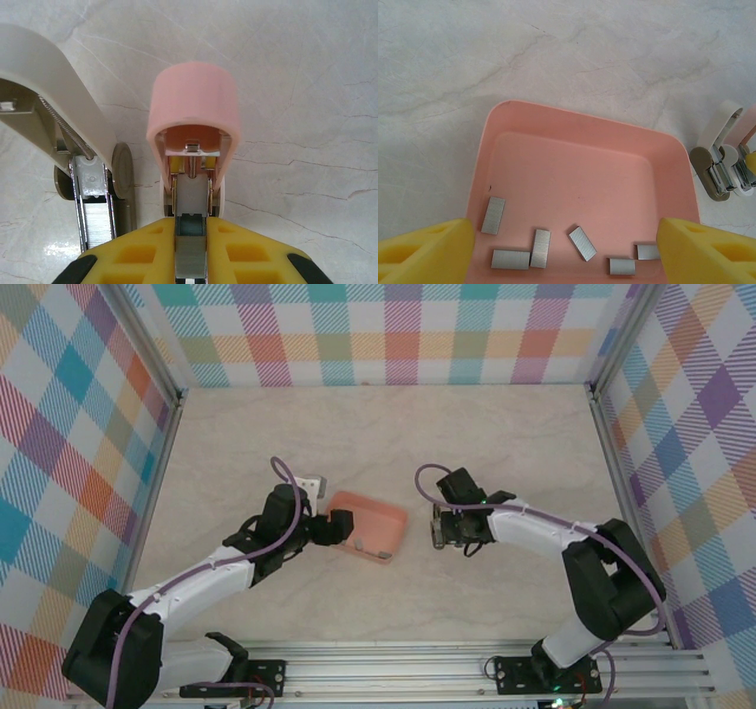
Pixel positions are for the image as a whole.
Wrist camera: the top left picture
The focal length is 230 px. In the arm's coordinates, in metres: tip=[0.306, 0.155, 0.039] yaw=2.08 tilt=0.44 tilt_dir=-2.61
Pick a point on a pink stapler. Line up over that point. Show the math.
Pink stapler: pixel (193, 98)
Spot straight below the gripper: (189, 230)
Gap right in the picture ~ 0.002 m
Gap up in the picture ~ 0.046 m
Picture right, in the arm's axes = (cos(yaw), sin(yaw)) = (cos(2.08), sin(2.08)) = (-0.487, 0.873)
Picture up, in the arm's axes = (-sin(yaw), cos(yaw)) = (-0.873, -0.487)
Move = gap right * picture right + gap up * picture up = 0.002 * (-0.487, 0.873) + 0.046 * (-0.873, -0.487) = (-0.041, -0.021) m
Target = tip + move = (0.306, 0.155) + (-0.041, -0.021) = (0.265, 0.134) m
Length of the move = sqrt((-0.041)**2 + (-0.021)**2) = 0.046 m
Lined up to begin with (within 0.02 m)? 0.046 >= 0.02, so no
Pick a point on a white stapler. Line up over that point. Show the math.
White stapler: pixel (57, 80)
Spot straight below the gripper: (189, 230)
Gap right in the picture ~ -0.033 m
Gap up in the picture ~ 0.053 m
Picture right, in the arm's axes = (cos(yaw), sin(yaw)) = (cos(2.08), sin(2.08)) = (-0.487, 0.873)
Picture up, in the arm's axes = (-sin(yaw), cos(yaw)) = (-0.873, -0.487)
Move = gap right * picture right + gap up * picture up = -0.033 * (-0.487, 0.873) + 0.053 * (-0.873, -0.487) = (-0.030, -0.055) m
Target = tip + move = (0.306, 0.155) + (-0.030, -0.055) = (0.276, 0.100) m
Length of the move = sqrt((-0.030)**2 + (-0.055)**2) = 0.063 m
Lined up to begin with (within 0.02 m)? 0.063 >= 0.02, so no
